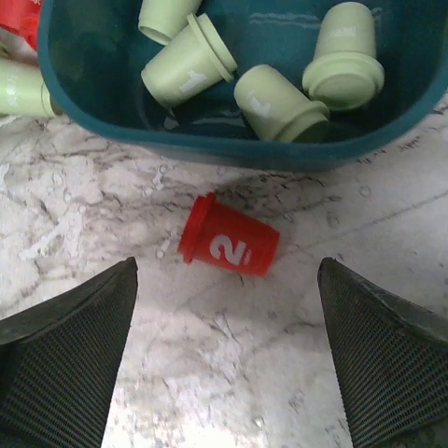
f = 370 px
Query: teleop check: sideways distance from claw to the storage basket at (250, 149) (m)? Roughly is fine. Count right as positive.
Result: 0.01
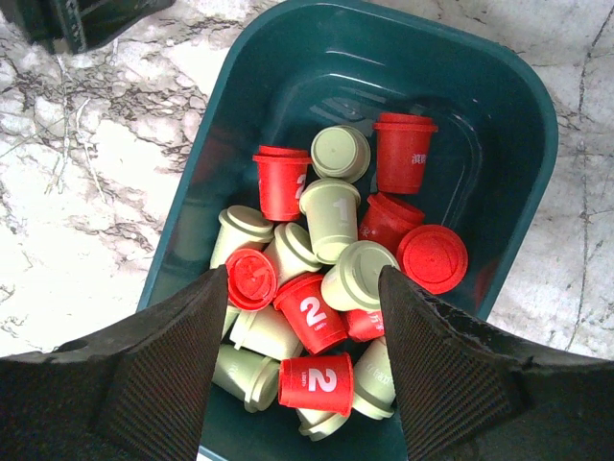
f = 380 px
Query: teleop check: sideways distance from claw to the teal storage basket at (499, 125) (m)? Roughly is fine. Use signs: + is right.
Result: 0.11
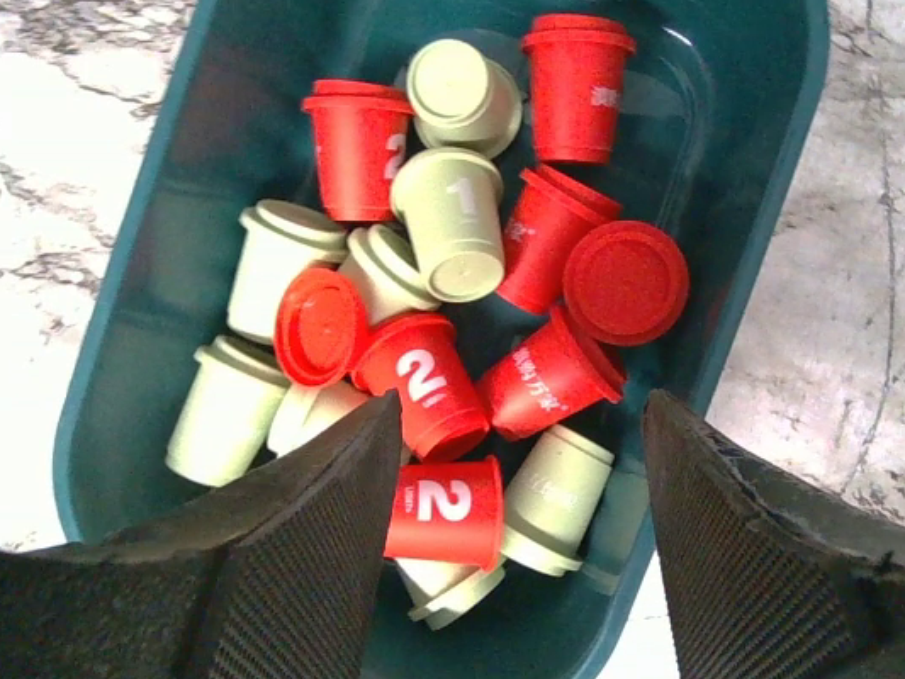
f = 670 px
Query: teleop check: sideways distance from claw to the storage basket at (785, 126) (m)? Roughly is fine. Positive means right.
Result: 0.07
